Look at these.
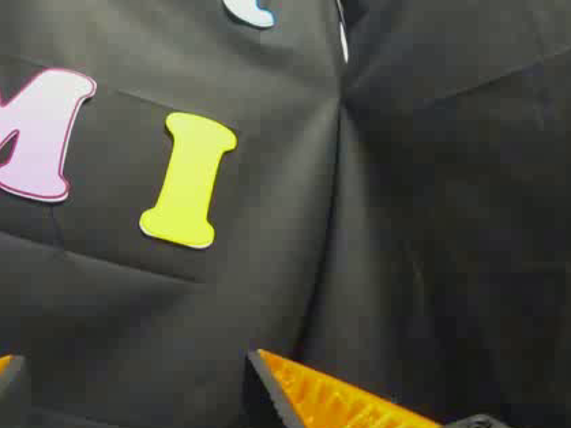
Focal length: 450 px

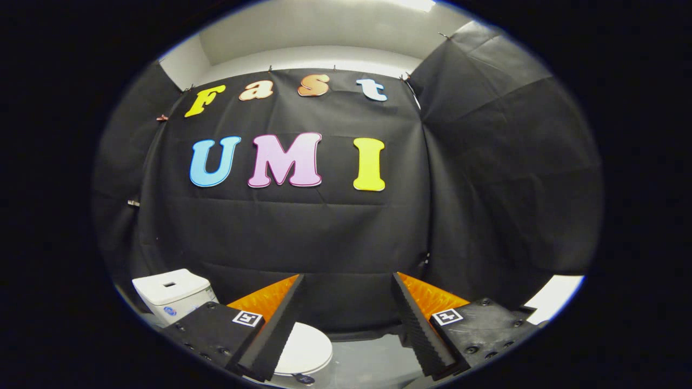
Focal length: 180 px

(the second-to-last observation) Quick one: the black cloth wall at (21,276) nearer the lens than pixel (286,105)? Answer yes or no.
Yes.
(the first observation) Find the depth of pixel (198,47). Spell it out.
One hundred one centimetres.
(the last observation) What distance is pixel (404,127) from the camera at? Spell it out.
Ninety-five centimetres.
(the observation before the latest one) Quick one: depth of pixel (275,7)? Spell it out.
One hundred sixteen centimetres.
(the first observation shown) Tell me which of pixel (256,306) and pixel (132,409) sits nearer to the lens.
Pixel (132,409).
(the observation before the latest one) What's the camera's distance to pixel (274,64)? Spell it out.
One hundred ten centimetres.
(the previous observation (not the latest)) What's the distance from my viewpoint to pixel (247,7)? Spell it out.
One hundred ten centimetres.
